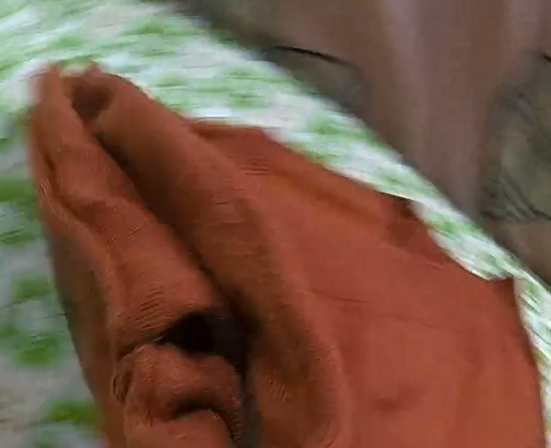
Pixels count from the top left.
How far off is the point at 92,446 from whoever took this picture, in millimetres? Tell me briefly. Relative to the camera, the point at 92,446 sits at a depth of 161 mm.
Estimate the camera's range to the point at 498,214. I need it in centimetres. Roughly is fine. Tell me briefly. In camera coordinates, the point at 498,214 has a depth of 47 cm.
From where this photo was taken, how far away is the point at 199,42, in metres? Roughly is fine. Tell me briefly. From the viewpoint of this photo, the point at 199,42 is 0.34 m away.
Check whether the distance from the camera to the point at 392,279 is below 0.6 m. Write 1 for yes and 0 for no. 1
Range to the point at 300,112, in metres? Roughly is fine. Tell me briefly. From the viewpoint of this photo, the point at 300,112 is 0.36 m away.
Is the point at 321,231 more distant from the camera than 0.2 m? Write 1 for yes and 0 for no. 1
